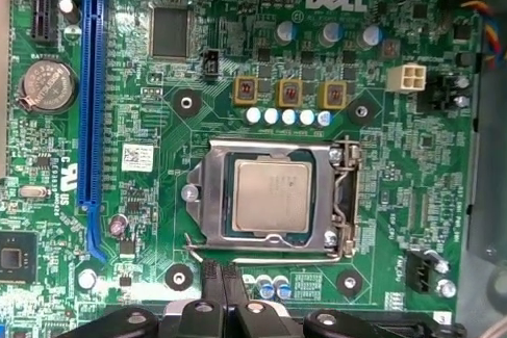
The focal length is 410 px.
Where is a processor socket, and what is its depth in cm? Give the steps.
Location: (271, 193)
Opposite edges: (233, 193), (310, 196)
Span in the image = sqrt((310 - 233)^2 + (196 - 193)^2) = 77 px
True span: about 3.2 cm
Depth = focal length * true span / span in the image = 410 * 3.2 / 77 = 17.0 cm
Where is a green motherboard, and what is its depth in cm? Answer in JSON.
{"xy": [182, 91], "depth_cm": 17.4}
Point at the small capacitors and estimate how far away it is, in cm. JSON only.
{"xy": [285, 117], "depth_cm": 16.9}
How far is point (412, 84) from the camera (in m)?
0.165
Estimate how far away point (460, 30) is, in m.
0.175
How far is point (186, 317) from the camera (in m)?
0.106
